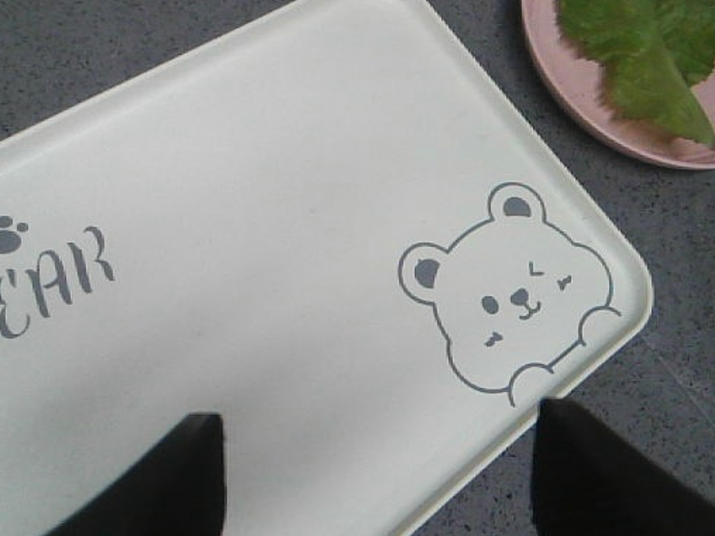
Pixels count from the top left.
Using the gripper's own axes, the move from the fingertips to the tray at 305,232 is 3.4 cm to the left, 4.2 cm down and 25.3 cm forward.
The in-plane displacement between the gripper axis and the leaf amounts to 18.0 cm to the right and 5.8 cm up.
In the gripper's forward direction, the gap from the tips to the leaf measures 37.1 cm.
